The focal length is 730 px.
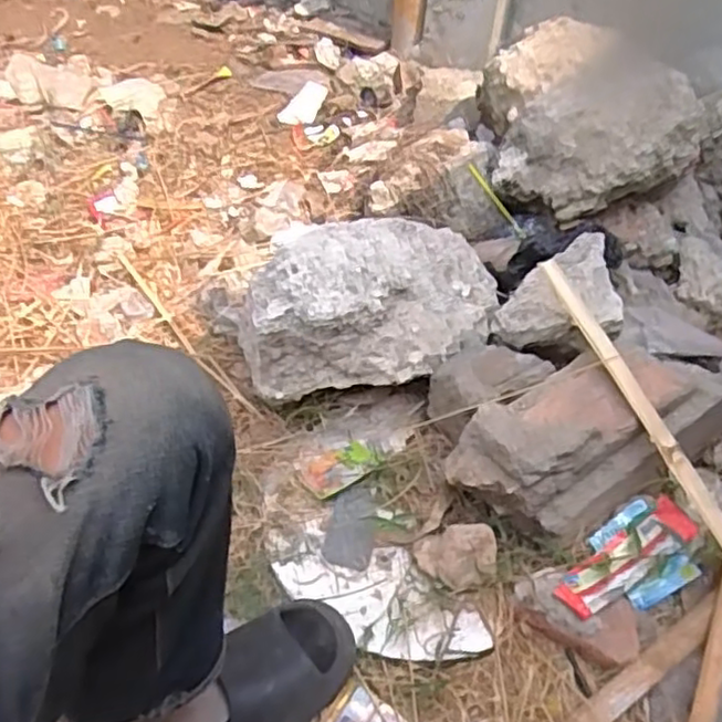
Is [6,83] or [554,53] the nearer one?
[554,53]

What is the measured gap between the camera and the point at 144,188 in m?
1.341

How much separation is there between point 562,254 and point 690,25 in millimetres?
568

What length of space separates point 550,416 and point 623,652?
270mm

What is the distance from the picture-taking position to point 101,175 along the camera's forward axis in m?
1.343

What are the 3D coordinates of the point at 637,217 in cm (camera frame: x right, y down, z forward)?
(45.3, -23.6, 120.3)

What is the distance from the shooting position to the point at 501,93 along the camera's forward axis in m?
1.259

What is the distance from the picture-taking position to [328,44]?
1.688m

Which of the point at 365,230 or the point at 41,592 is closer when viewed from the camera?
the point at 41,592

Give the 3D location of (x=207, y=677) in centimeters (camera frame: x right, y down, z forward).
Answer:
(-13.3, 27.4, 63.4)

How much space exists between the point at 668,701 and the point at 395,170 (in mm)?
863

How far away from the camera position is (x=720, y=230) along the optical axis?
1253 mm

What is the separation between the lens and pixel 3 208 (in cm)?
127.8

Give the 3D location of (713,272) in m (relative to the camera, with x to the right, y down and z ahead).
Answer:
(0.530, -0.133, 1.103)

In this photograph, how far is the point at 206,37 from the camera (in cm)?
175.9

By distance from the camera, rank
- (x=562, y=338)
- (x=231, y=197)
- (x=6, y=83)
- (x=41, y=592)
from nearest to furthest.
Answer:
(x=41, y=592) → (x=562, y=338) → (x=231, y=197) → (x=6, y=83)

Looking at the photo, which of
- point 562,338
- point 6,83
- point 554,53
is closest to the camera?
point 562,338

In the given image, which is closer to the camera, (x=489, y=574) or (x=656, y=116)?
(x=489, y=574)

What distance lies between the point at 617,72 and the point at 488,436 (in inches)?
24.80

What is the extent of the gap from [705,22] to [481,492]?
3.151 feet

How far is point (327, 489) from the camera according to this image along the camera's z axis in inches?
37.12

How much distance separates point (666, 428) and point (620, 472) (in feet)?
0.236

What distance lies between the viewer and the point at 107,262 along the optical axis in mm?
1195
